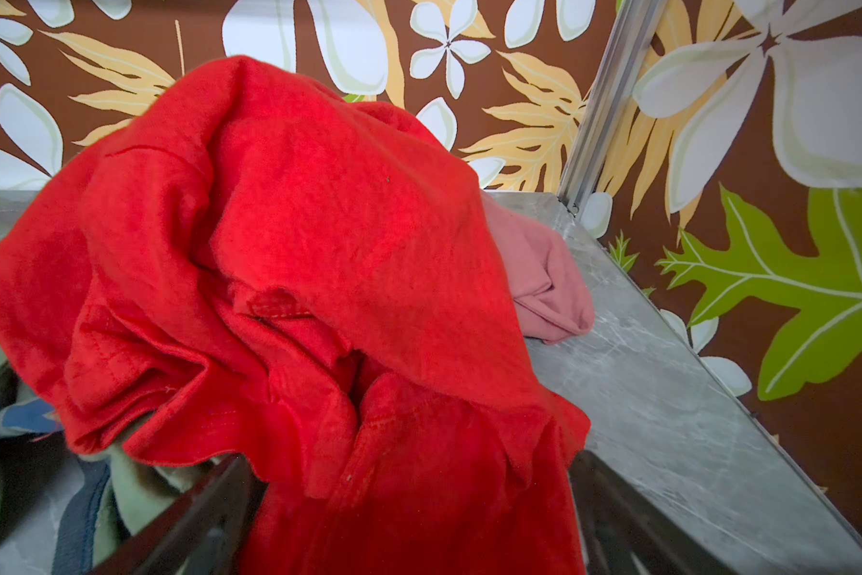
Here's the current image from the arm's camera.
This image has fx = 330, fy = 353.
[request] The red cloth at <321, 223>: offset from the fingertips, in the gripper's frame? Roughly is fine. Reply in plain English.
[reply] The TCP reaches the red cloth at <321, 223> after a tool-frame translation of 3 cm left, 5 cm up and 5 cm forward.
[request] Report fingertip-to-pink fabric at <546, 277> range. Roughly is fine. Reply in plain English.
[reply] roughly 19 cm
